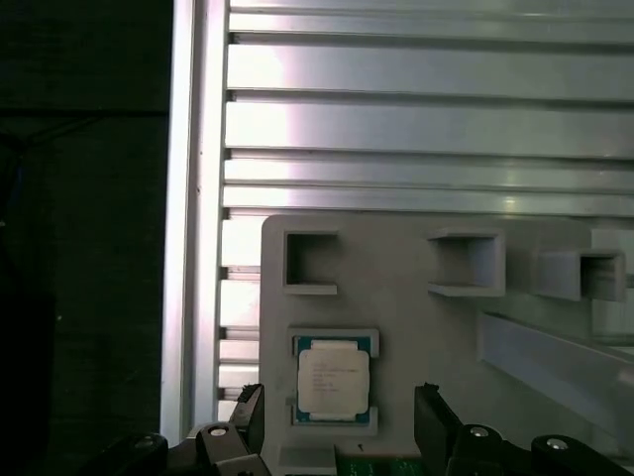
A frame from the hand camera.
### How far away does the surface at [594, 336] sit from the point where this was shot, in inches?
10.3

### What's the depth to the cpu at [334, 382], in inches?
9.3

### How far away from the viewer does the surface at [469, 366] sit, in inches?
10.0

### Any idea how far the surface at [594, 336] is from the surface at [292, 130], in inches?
9.7

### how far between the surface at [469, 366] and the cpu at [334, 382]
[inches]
3.5

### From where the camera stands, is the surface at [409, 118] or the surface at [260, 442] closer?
surface at [260, 442]

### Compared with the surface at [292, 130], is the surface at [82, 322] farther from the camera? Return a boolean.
true

